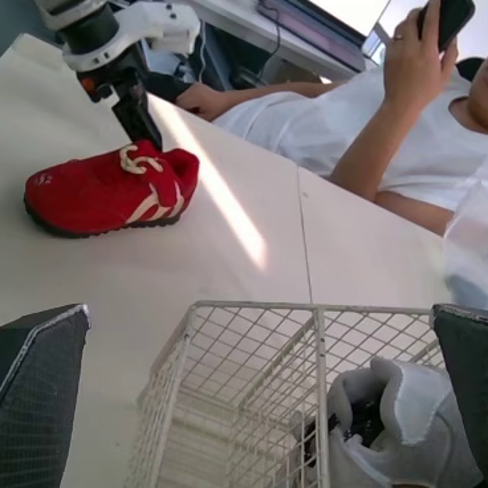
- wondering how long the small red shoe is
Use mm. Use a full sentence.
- The longest visible dimension of the small red shoe is 154 mm.
